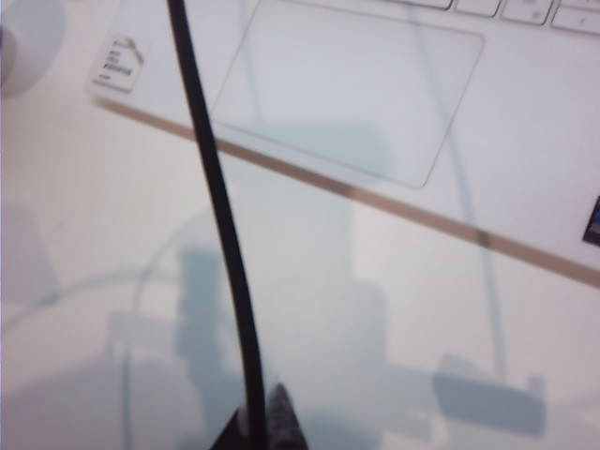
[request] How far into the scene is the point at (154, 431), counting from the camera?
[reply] 20.5 cm
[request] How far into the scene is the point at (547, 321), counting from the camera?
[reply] 15.7 cm
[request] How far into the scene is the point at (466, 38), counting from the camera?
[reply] 17.8 cm
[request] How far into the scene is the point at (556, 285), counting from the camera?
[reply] 15.8 cm
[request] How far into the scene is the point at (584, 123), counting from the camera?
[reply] 15.8 cm
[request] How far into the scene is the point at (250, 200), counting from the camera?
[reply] 20.9 cm
